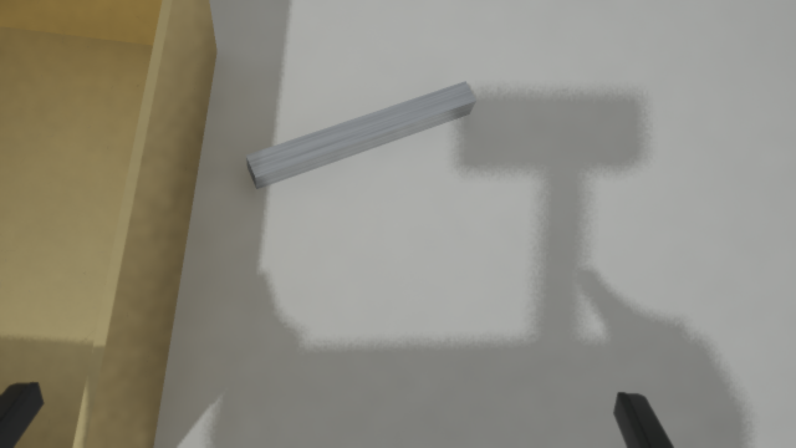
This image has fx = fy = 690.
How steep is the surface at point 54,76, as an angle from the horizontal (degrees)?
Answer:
0°
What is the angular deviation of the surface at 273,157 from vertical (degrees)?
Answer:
90°
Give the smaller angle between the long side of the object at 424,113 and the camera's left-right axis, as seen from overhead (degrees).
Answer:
25°
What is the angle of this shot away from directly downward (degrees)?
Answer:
22°
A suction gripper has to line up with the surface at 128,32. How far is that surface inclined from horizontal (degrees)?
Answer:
90°
